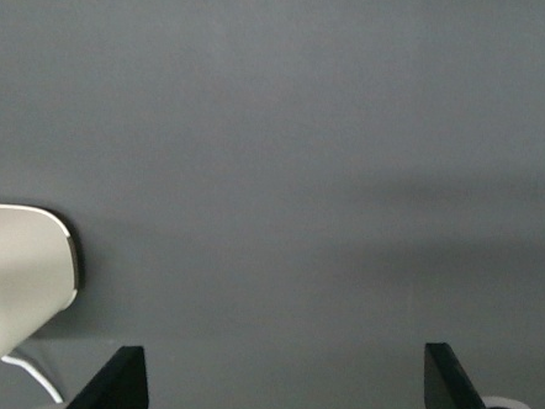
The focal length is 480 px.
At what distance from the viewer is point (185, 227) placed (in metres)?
0.584

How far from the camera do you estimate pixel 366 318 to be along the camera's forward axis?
58.3 centimetres

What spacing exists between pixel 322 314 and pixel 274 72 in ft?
0.968

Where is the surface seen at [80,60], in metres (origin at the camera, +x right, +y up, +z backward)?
(-0.212, 0.160, -0.548)

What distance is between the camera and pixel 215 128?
54.7cm

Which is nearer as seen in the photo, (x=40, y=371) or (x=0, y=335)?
(x=0, y=335)

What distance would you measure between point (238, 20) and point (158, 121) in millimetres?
145

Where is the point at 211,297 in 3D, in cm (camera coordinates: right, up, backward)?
(-7.4, -11.5, -60.5)

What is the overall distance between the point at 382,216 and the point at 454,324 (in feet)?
0.542

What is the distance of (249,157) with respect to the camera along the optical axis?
21.65 inches

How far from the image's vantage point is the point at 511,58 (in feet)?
1.574

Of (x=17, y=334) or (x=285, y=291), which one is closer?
(x=17, y=334)

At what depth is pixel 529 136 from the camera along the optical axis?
49.8 centimetres

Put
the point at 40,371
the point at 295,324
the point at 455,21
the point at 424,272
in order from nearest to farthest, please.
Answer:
the point at 455,21 < the point at 424,272 < the point at 295,324 < the point at 40,371

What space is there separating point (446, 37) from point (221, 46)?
24.1cm

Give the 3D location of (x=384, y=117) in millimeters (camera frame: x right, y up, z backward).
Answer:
(123, 96, -516)

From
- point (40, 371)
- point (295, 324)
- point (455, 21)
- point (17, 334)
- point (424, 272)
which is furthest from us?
point (40, 371)

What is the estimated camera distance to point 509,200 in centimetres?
51.9

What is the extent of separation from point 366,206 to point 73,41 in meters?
0.375

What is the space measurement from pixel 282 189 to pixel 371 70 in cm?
16.5

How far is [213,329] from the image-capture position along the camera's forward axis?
0.617m

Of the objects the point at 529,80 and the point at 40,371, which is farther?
the point at 40,371

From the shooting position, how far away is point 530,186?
1.679ft
